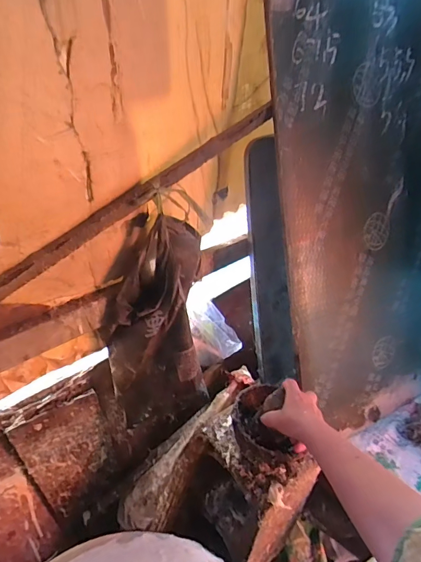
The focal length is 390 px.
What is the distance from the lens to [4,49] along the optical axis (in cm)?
37.0

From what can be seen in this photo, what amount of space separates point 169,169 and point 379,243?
0.472 m

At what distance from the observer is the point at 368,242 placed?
2.593 ft

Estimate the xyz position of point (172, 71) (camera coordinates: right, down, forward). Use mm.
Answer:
(-54, -295, 547)

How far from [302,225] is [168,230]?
0.846 feet

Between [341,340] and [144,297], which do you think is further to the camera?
[341,340]

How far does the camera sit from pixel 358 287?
0.812 metres

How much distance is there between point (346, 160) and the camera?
0.726 metres

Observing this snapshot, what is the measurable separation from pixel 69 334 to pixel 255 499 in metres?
0.409

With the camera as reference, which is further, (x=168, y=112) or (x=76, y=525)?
(x=76, y=525)

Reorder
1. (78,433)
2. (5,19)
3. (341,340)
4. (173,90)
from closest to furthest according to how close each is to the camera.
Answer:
(5,19)
(173,90)
(78,433)
(341,340)

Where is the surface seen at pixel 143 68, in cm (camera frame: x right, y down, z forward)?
(-8.7, -27.5, 50.1)

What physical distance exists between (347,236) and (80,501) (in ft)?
2.586

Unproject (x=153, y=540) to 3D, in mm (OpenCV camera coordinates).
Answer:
(-80, 363, 530)

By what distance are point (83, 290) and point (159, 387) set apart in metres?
0.234

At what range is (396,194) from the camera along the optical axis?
0.812 m

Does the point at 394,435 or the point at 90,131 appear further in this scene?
the point at 394,435

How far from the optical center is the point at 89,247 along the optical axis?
1.864ft

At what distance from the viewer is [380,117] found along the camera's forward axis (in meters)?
0.754

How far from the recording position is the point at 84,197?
0.524 meters

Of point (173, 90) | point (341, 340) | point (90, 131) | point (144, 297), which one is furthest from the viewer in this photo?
point (341, 340)

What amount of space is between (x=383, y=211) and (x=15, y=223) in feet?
2.238

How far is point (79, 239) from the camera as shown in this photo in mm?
528
